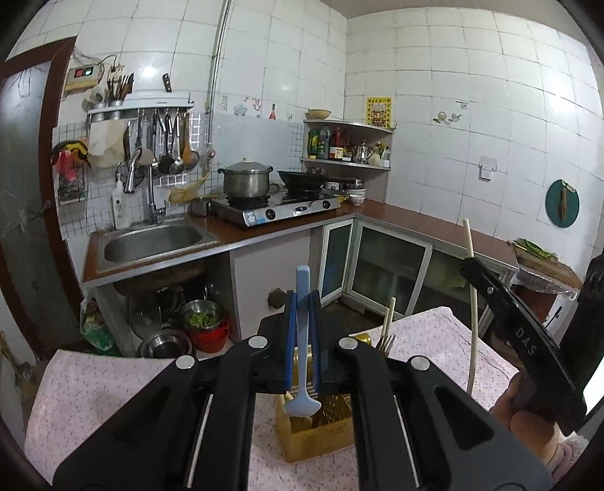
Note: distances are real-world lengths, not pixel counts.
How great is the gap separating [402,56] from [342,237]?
1.69m

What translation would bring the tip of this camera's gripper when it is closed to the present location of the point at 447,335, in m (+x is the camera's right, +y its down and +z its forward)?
(0.361, 0.200, 0.327)

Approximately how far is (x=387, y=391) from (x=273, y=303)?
1303 millimetres

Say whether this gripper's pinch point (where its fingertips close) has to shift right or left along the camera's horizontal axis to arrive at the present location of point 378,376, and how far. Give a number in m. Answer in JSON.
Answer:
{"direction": "right", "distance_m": 0.023}

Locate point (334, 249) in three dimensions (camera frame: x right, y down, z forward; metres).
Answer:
(0.207, 0.053, 1.469)

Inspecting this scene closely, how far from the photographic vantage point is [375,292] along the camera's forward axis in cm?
156.7

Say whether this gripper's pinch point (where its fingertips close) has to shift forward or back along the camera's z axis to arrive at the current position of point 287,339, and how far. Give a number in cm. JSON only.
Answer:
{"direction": "back", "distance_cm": 5.0}

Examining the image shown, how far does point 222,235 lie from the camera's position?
0.96 metres

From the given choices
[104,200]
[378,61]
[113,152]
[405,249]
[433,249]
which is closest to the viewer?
[113,152]

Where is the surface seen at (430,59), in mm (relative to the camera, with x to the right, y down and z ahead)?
(1058, -1480, 1244)

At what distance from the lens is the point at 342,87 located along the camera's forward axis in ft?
6.14

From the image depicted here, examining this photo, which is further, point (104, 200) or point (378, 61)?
point (378, 61)

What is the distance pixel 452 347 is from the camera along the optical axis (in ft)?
1.37

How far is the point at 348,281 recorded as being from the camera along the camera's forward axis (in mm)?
1661

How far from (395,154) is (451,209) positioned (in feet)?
2.13

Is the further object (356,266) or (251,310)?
(356,266)

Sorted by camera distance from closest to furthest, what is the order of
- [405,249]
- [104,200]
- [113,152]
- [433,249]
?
[113,152] → [104,200] → [433,249] → [405,249]

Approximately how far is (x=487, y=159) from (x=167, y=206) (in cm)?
213.6

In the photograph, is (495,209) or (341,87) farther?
(341,87)

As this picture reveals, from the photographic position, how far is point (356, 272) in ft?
5.36

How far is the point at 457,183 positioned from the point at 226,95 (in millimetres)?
1725

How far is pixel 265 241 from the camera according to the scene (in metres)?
1.11

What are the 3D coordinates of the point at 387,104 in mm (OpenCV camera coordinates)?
(743, -1171, 1662)

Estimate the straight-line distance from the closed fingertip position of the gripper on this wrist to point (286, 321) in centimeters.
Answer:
3.9

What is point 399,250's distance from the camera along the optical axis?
53.79 inches

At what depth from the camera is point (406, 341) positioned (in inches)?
17.98

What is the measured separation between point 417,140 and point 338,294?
136.6 cm
